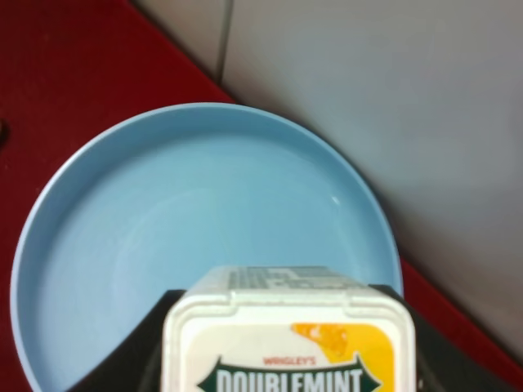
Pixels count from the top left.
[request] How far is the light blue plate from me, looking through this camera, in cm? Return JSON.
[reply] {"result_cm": 30.6}
